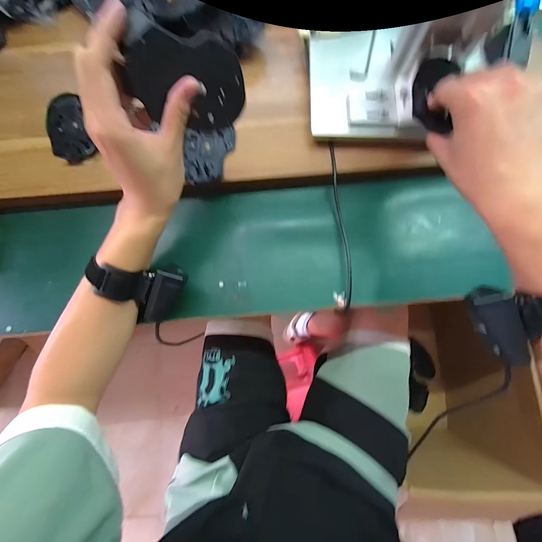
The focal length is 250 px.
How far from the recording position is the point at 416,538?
0.930m

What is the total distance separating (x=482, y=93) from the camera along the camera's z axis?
0.682ft

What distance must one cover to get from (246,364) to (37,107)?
1.815 ft

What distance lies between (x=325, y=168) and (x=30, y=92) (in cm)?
46.4

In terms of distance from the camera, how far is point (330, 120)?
337 mm

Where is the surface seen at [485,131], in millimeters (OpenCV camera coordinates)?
(178, -115, 210)

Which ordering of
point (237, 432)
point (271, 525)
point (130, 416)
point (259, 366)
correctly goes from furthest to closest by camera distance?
point (130, 416)
point (259, 366)
point (237, 432)
point (271, 525)

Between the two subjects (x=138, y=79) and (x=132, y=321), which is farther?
(x=132, y=321)

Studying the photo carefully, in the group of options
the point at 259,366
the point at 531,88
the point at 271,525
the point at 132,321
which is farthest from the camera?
the point at 259,366

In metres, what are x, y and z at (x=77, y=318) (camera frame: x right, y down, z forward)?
(-0.212, 0.052, 0.276)

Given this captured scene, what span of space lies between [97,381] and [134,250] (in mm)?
176

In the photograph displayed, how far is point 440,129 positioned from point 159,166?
288 millimetres

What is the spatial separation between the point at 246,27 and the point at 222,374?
53.7cm

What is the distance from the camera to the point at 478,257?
1.098 ft

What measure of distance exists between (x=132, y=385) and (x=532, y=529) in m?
1.060

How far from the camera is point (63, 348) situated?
0.277 m

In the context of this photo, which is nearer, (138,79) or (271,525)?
(138,79)

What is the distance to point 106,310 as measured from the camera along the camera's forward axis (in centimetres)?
28.3

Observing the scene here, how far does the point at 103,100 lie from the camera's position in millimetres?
194

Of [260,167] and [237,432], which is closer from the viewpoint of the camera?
[260,167]

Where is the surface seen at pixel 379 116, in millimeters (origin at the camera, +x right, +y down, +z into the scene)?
(139, -198, 324)

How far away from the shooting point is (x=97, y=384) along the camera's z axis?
0.309 m

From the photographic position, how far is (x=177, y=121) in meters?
0.228
